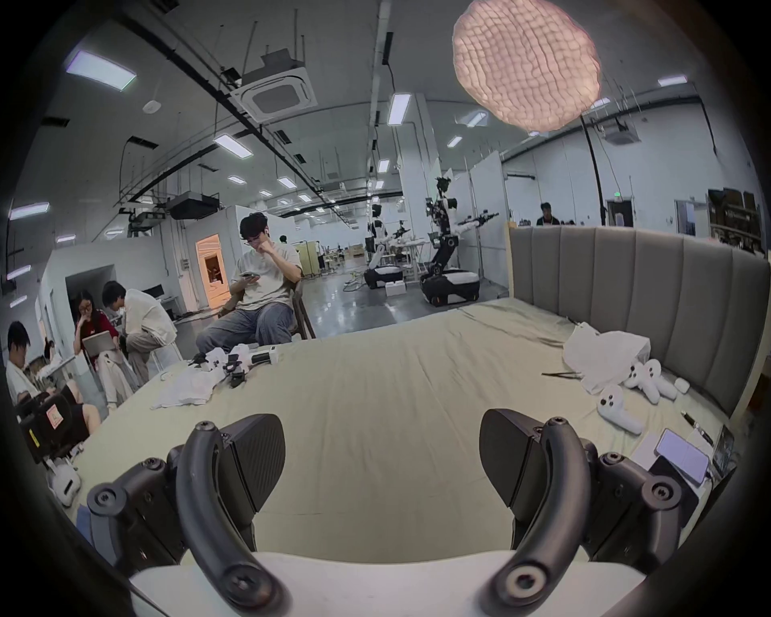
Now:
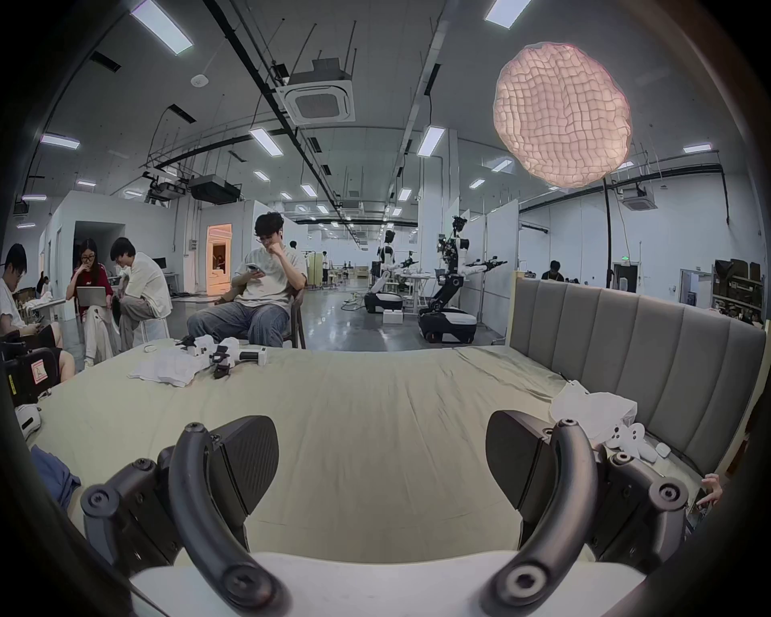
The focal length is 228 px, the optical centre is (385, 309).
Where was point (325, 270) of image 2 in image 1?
[321, 256]
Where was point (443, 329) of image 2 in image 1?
[447, 291]
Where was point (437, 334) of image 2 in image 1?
[442, 297]
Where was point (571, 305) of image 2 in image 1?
[568, 248]
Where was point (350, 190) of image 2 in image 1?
[328, 173]
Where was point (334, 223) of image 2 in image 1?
[319, 209]
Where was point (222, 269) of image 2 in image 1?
[219, 280]
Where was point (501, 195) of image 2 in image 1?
[481, 149]
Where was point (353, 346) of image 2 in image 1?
[362, 325]
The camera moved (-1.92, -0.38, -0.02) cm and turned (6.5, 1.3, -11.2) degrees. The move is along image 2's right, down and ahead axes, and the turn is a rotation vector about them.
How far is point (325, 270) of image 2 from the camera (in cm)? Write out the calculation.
Match in image 1: (321, 256)
Lens distortion: small
Without the rotation = (321, 256) rotated by (-6.5, -1.3, 11.2) degrees = (326, 271)
Disparity in x = 326 - 325 = 1 px, too small to triangulate
Estimated depth ≈ 696.1 cm
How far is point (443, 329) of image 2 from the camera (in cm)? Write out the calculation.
Match in image 1: (447, 291)
Lens distortion: small
Without the rotation = (447, 291) rotated by (-6.5, -1.3, 11.2) degrees = (441, 329)
Disparity in x = 441 - 443 = -2 px, too small to triangulate
Estimated depth ≈ 255.2 cm
